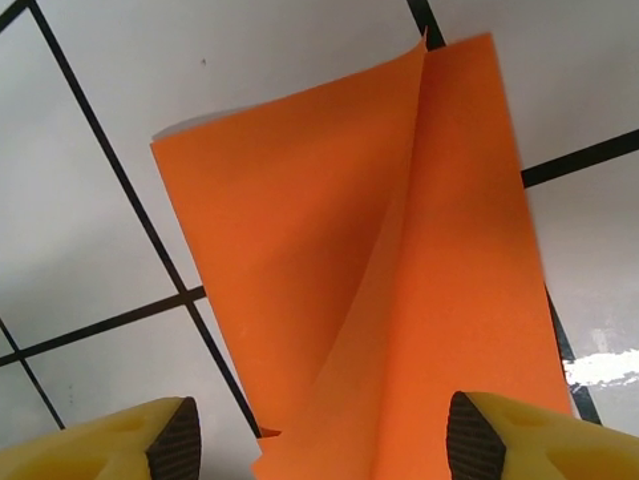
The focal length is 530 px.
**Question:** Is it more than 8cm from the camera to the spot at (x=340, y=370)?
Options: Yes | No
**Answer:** Yes

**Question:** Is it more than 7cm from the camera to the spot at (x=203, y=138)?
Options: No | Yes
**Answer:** Yes

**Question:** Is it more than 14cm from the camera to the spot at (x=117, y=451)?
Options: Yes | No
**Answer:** No

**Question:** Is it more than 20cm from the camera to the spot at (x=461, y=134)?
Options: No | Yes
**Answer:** No

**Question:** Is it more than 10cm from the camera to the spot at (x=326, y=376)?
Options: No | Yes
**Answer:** Yes

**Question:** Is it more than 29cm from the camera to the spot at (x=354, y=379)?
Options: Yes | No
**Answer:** No

